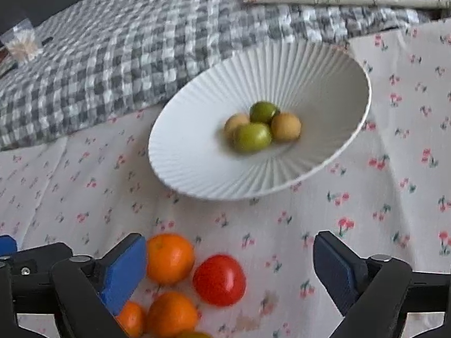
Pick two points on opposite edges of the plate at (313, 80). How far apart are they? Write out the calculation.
Physical span ≈ 21.0 cm
Opposite edges: (156, 174), (363, 68)
Span in pixels = √((363 − 156)² + (174 − 68)²) = 233 px
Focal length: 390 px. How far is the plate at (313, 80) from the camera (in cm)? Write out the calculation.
Depth = focal length × physical span / span in pixels = 390 × 21.0 / 233 = 35.2 cm
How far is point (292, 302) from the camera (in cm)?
25.1
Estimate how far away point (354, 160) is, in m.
0.32
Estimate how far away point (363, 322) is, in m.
0.07
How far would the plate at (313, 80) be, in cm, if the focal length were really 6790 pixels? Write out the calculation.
Depth = focal length × physical span / span in pixels = 6790 × 21.0 / 233 = 612.0 cm
